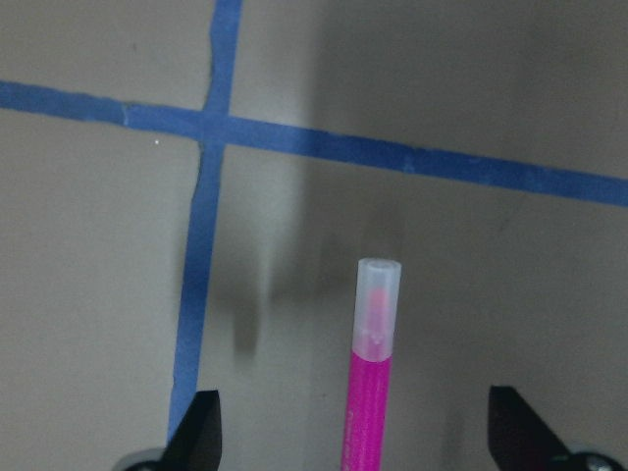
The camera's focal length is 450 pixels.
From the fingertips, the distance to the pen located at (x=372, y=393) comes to 24 mm.
